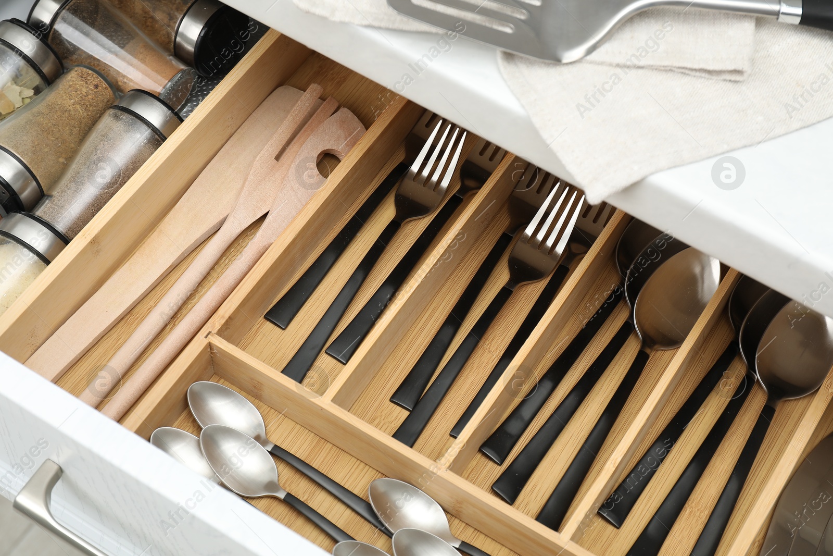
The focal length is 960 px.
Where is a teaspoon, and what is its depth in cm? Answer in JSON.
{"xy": [253, 472], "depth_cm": 54.8}
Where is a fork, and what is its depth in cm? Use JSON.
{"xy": [406, 208], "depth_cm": 62.0}
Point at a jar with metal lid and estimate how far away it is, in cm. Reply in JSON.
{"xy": [108, 160], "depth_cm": 58.4}
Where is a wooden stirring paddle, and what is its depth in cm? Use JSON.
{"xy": [219, 243], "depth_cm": 59.3}
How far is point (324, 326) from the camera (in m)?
0.590
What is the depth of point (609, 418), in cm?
57.4
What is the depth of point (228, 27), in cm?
62.9
